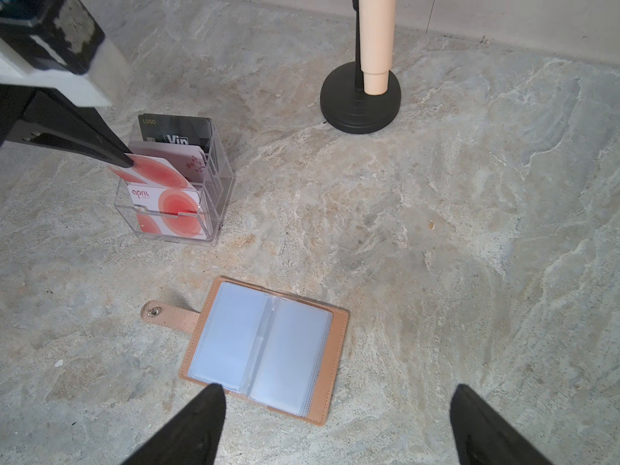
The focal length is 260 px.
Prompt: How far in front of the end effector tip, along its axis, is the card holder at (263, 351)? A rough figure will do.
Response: The approach-axis offset between the TCP and the card holder at (263, 351) is 14 centimetres.

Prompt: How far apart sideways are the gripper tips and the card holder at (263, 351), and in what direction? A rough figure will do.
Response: The left/right gap between the gripper fingers and the card holder at (263, 351) measures 8 centimetres to the left.

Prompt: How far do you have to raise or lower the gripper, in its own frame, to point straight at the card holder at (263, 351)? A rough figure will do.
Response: The TCP, moving up or down in the end effector's frame to center on the card holder at (263, 351), needs to go 13 centimetres down.

